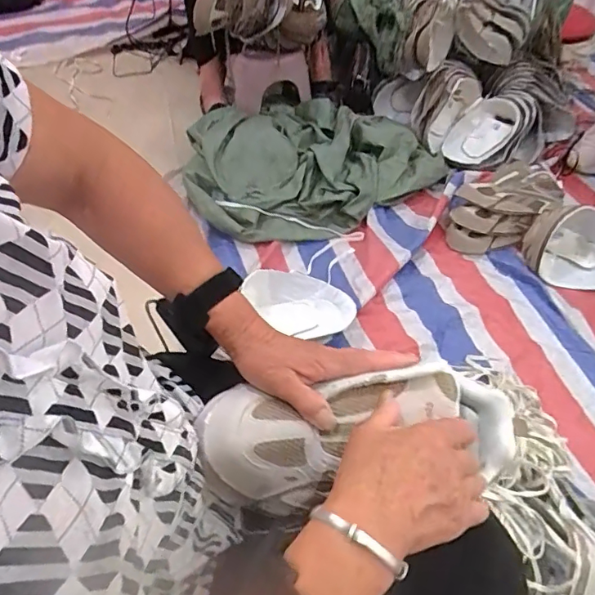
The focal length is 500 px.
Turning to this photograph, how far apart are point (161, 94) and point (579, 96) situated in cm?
140.7

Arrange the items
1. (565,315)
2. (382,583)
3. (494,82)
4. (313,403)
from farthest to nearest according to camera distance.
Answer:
(494,82), (565,315), (313,403), (382,583)

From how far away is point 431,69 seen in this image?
1398 millimetres

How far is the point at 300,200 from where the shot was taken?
121.7cm

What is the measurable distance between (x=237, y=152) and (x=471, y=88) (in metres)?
0.687

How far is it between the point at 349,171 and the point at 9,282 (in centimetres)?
112.9

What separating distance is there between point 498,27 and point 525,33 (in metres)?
0.067

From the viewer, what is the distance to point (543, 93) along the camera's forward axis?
132.9 centimetres

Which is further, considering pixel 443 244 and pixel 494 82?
pixel 494 82

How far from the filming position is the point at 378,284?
1093mm

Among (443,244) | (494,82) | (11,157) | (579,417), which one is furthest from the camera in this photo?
(494,82)

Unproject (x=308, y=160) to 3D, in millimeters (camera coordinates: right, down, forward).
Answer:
(27, -336, 1238)

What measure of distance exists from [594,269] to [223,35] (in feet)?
3.452

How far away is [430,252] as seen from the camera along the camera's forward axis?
1.158 m

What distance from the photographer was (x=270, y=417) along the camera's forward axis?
42.0 cm

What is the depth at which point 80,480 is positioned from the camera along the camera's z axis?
23.5cm

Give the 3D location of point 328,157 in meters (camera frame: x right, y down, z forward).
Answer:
(0.076, -0.346, 1.244)

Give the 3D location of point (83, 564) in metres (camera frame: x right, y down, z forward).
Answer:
(-0.093, 0.116, 0.219)

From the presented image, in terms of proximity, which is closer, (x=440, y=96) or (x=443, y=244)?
(x=443, y=244)

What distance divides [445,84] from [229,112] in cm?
59.8

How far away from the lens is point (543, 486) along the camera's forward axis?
0.699 meters

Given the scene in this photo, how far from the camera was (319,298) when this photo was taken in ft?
3.272

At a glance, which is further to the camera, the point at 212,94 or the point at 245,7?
the point at 212,94
